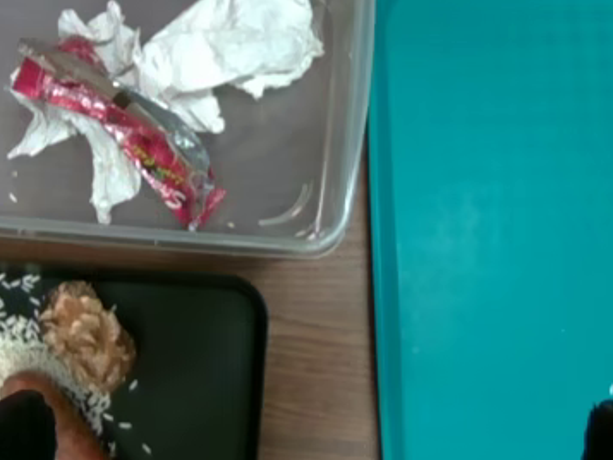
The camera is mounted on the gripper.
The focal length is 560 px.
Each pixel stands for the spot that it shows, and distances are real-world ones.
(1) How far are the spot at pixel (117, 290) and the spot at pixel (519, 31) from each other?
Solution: Just about 311 mm.
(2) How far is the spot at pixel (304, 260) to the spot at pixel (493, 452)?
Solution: About 166 mm, straight-line.
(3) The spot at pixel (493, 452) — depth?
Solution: Approximately 340 mm.
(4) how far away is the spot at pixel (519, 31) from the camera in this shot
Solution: That's 367 mm.
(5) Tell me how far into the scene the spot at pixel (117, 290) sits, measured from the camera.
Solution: It's 348 mm away.
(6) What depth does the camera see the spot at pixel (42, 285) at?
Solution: Around 347 mm.
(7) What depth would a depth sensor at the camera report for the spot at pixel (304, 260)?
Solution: It's about 352 mm away.
